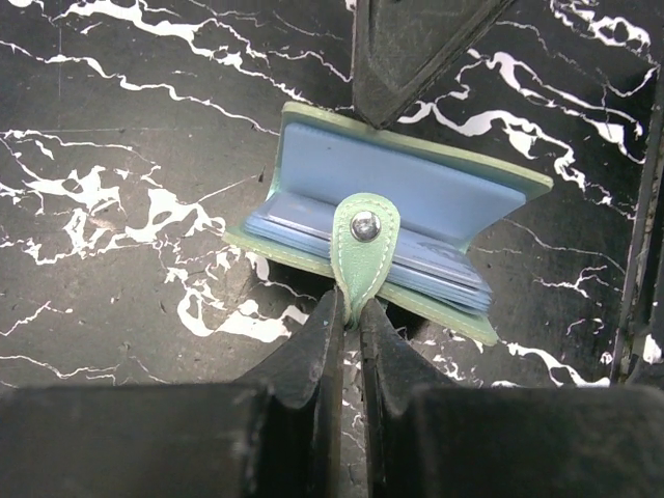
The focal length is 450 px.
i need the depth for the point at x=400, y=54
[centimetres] Depth: 13.0 cm.
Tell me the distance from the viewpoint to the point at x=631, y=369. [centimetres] 22.7 cm or so.
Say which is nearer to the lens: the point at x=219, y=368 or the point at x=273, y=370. The point at x=273, y=370 is the nearer one.
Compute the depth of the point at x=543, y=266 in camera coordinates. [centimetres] The camera is 23.4 cm from the point at x=543, y=266.
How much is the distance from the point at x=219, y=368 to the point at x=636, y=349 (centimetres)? Best guess: 21.6 cm.
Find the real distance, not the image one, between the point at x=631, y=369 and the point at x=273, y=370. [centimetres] Around 22.4 cm.
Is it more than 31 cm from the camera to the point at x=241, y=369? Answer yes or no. no
